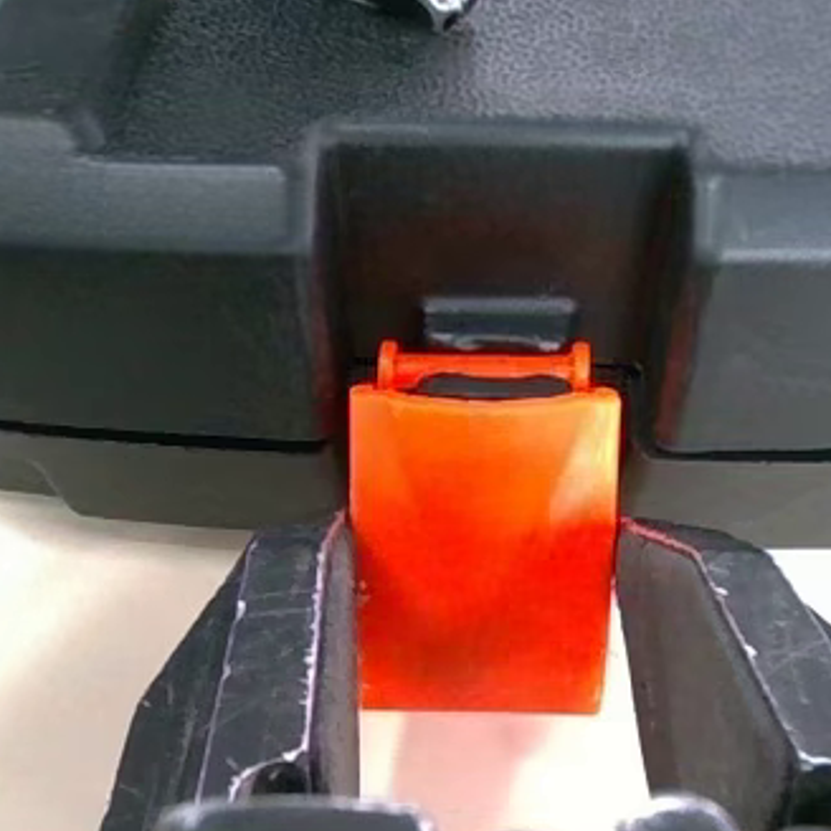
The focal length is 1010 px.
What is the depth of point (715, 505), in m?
0.11
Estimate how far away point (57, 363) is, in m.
0.10
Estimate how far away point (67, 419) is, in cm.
11.2
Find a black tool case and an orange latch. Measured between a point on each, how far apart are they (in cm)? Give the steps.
Black tool case: pixel (19, 201), depth ≈ 9.3 cm
Orange latch: pixel (482, 454), depth ≈ 10.2 cm
Difference across the image ≈ 5.0 cm
Depth difference = 10.2 - 9.3 = 0.9 cm
Distance = sqrt(difference across the image^2 + depth difference^2) = sqrt(5.0^2 + 0.9^2) = 5.1 cm
